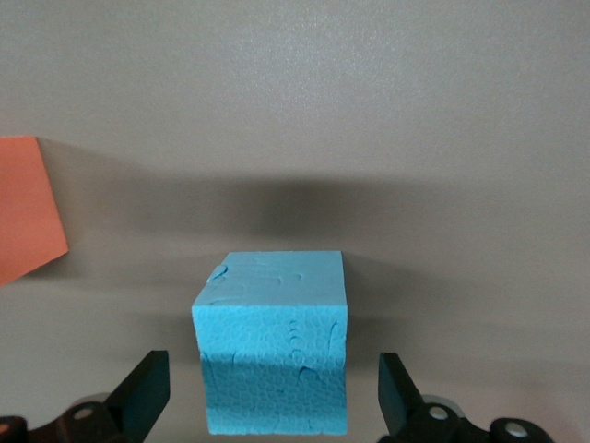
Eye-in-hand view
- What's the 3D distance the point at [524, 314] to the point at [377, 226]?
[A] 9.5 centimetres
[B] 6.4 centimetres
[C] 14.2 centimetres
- [A] 9.5 centimetres
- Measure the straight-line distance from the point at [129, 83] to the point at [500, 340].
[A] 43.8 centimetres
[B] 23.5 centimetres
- [B] 23.5 centimetres
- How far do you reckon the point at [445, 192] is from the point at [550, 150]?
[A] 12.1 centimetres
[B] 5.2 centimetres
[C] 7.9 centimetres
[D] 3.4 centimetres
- [B] 5.2 centimetres
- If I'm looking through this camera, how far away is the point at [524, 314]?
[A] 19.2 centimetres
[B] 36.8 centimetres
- [A] 19.2 centimetres
